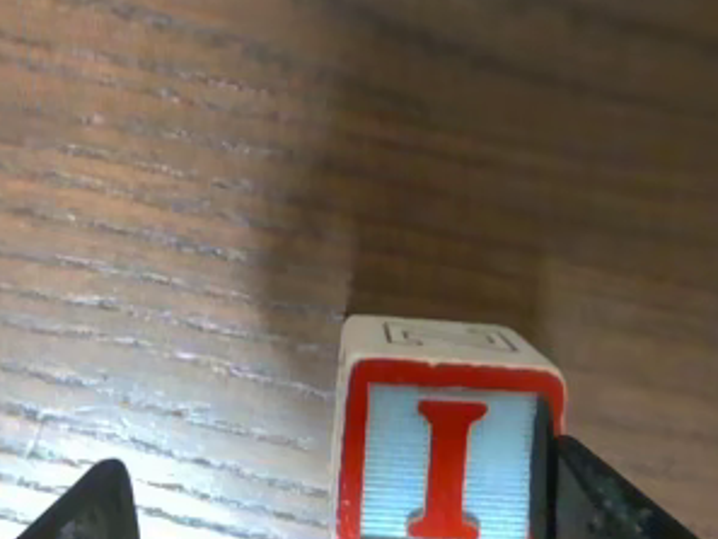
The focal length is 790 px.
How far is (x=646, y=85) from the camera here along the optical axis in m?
0.131

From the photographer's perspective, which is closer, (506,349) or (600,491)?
(600,491)

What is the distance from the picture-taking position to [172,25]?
0.417ft

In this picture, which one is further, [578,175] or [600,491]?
[578,175]

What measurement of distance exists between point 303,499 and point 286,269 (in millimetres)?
40

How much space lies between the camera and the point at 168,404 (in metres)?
0.135

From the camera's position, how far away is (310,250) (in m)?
0.133

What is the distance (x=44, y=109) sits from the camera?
12.8 cm

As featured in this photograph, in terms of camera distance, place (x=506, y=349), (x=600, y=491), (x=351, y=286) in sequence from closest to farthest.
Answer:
(x=600, y=491)
(x=506, y=349)
(x=351, y=286)

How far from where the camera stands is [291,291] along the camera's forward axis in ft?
0.437

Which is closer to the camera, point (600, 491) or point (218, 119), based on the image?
point (600, 491)

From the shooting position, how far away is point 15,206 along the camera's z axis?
13.0 cm

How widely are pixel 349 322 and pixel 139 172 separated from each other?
43 millimetres

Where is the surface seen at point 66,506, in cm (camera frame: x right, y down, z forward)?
(-3.0, 2.4, 8.0)

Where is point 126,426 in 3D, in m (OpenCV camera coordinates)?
(-0.040, 0.027, 0.135)

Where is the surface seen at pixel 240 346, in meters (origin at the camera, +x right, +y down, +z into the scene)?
(-0.020, 0.013, 0.134)

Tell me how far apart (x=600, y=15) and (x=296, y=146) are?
5.5 centimetres

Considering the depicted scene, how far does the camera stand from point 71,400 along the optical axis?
0.134m

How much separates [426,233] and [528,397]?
3.8cm

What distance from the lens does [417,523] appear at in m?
0.106

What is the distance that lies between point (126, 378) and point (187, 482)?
0.069 ft

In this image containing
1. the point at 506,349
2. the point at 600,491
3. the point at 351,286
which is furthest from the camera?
the point at 351,286
